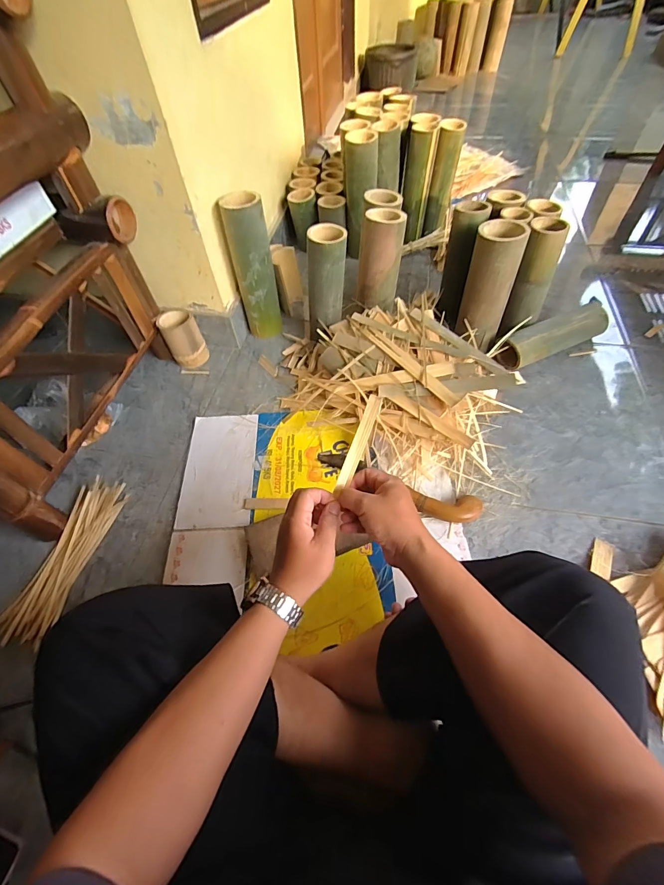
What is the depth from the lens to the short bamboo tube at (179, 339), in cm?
96.8
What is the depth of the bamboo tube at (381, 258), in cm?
91.6
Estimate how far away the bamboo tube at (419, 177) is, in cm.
114.3
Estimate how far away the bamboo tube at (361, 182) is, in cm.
114.1
